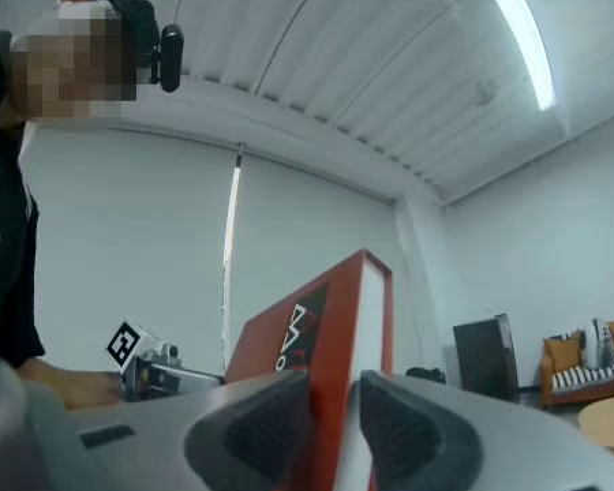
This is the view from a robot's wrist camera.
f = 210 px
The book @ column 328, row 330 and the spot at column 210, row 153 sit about 6 feet from each other.
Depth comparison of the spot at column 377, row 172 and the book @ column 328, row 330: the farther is the spot at column 377, row 172.
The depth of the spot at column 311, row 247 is 5 feet.
